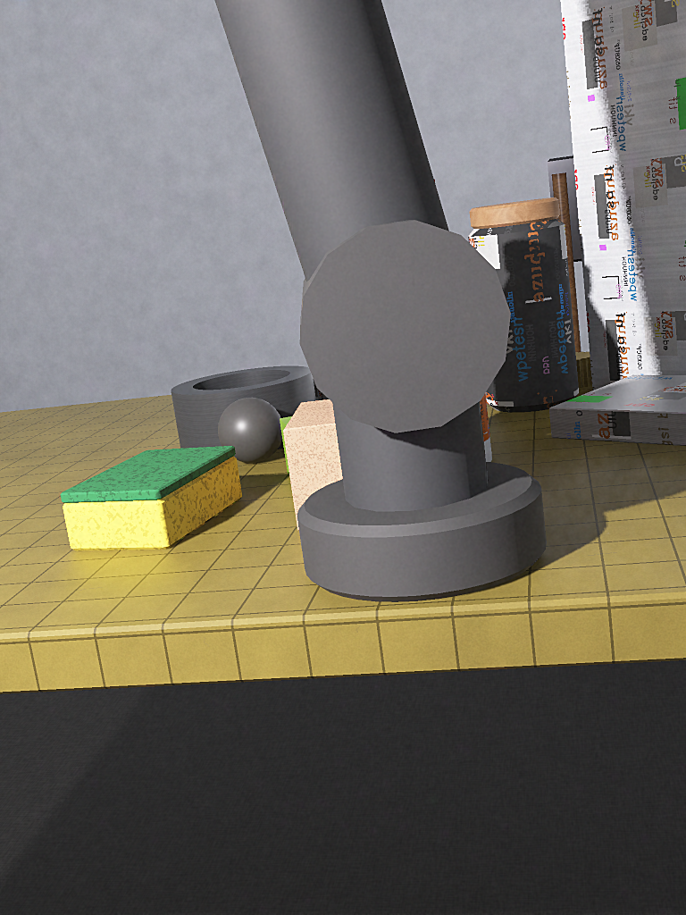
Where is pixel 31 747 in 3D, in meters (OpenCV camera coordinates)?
(-0.526, 0.490, 1.890)

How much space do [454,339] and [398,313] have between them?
26 millimetres

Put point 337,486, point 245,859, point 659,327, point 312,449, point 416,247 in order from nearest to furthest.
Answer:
point 416,247
point 337,486
point 312,449
point 659,327
point 245,859

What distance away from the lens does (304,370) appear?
870 mm

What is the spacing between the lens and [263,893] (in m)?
1.400

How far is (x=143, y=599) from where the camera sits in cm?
53.5

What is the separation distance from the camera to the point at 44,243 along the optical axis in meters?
3.833

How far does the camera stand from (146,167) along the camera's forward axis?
12.053 ft

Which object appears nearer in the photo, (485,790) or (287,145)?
(287,145)

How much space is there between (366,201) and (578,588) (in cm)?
18.6

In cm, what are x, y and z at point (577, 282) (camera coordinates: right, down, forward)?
(71.8, -53.4, 342.2)

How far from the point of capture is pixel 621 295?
2.740ft

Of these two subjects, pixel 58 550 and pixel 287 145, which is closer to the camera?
pixel 287 145

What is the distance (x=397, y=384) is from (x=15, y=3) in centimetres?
365.8

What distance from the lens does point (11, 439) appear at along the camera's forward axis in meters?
1.025

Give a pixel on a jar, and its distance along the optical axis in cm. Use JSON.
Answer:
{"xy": [532, 303], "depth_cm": 81.5}

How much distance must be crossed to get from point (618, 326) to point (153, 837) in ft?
3.494

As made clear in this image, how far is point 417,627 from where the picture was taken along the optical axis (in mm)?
477
